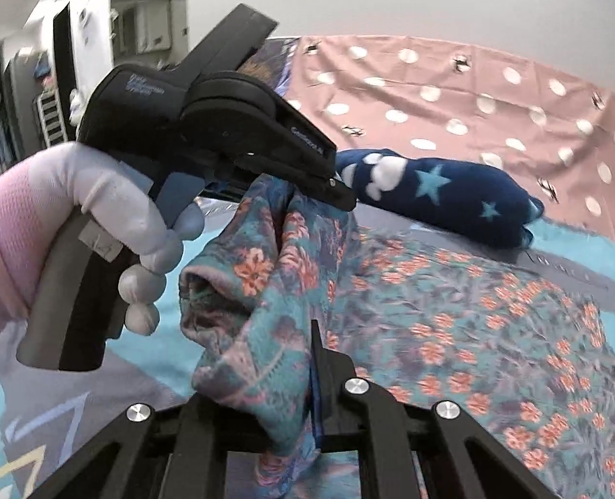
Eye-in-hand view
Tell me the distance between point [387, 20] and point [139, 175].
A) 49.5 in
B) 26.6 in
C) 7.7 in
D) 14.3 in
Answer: A
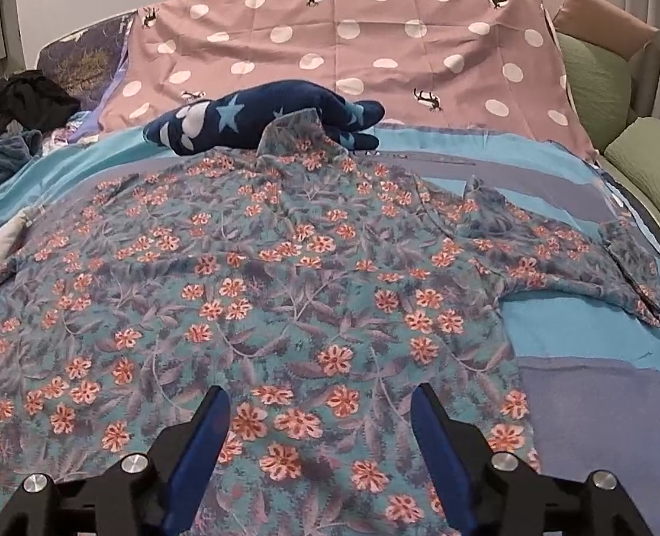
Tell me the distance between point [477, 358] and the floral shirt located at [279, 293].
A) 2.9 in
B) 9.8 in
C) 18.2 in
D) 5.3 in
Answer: D
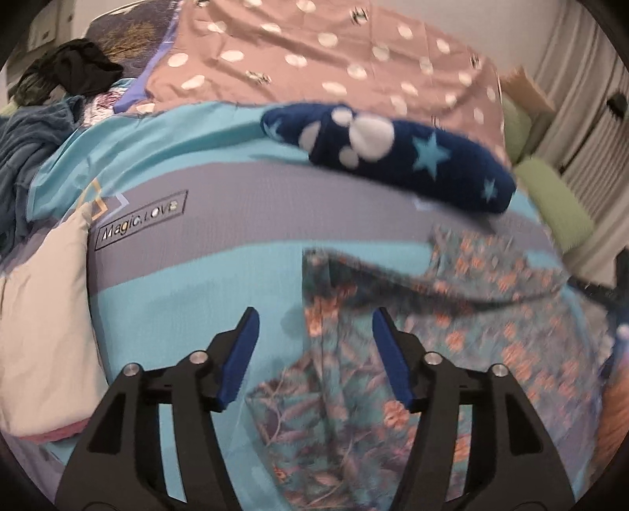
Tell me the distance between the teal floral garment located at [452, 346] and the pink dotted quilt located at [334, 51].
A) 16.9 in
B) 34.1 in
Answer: B
